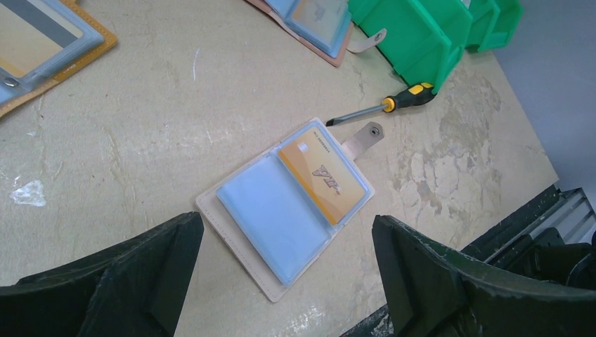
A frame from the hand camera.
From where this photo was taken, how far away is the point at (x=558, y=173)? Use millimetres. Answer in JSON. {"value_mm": 625}
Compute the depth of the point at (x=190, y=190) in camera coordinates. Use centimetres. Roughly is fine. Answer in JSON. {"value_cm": 24}
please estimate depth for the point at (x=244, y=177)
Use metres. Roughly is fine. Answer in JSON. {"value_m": 0.25}
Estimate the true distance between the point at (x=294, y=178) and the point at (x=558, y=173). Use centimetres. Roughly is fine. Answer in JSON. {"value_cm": 65}
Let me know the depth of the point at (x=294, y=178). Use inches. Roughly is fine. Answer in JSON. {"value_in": 11}
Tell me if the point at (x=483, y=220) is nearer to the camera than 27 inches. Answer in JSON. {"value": true}
